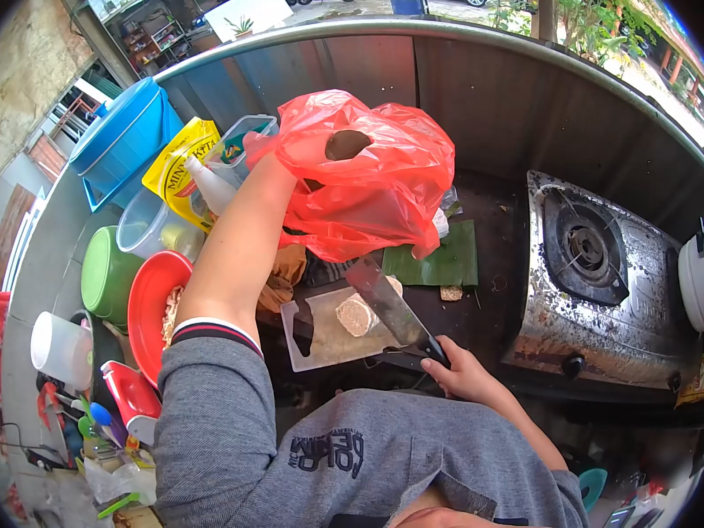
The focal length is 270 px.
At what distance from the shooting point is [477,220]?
0.56m

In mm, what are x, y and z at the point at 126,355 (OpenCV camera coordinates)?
(-762, 307, 640)

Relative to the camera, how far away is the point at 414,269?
1.720ft

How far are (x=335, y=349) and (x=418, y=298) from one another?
183 mm

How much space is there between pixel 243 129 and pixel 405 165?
49.1 cm

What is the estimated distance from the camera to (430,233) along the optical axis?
1.035ft

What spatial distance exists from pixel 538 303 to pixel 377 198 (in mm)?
299

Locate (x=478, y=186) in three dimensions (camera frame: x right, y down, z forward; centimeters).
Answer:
(31.2, -19.2, 59.6)

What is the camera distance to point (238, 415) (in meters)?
0.16

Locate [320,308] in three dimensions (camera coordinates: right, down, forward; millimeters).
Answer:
(-62, 87, 529)

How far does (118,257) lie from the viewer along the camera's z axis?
552mm

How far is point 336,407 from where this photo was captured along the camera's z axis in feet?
0.88

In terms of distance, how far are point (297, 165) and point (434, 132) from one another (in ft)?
0.75

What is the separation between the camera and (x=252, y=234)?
257 millimetres

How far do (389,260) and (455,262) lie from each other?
133 mm

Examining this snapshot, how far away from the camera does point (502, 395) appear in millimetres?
296

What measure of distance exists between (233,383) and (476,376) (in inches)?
11.80

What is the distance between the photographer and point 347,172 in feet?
0.80
